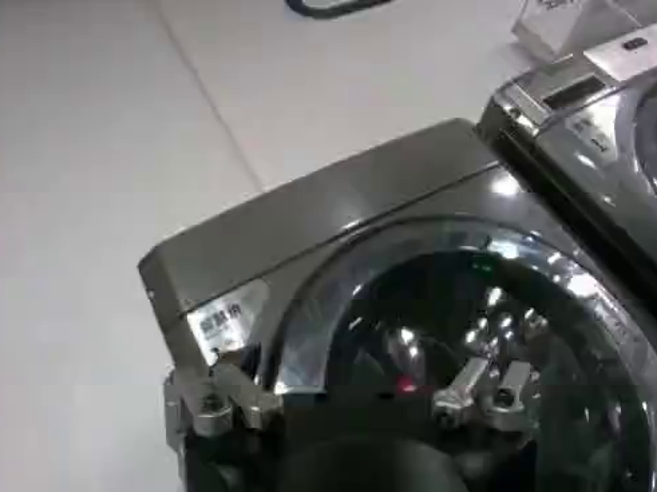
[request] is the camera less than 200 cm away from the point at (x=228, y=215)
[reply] yes
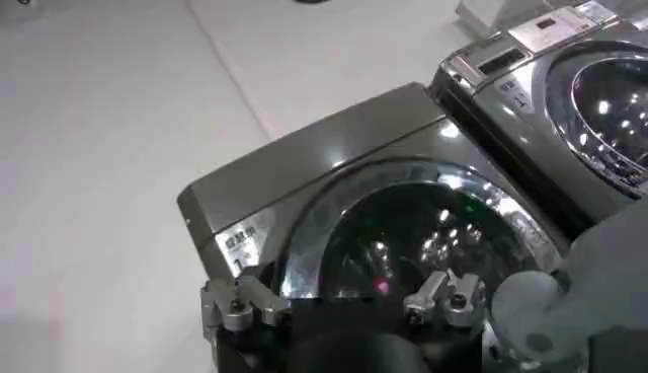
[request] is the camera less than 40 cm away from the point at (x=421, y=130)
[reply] no
